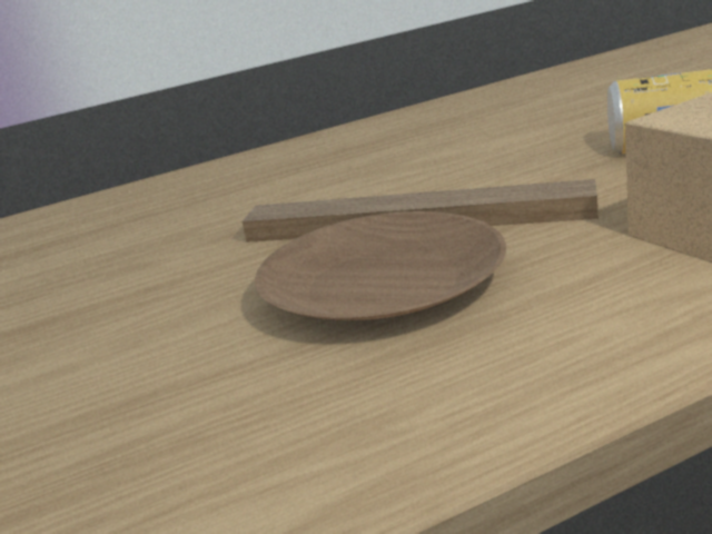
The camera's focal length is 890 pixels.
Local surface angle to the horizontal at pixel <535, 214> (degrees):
90
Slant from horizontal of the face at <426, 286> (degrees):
0
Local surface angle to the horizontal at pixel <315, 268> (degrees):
25
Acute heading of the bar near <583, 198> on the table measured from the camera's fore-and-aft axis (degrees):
74
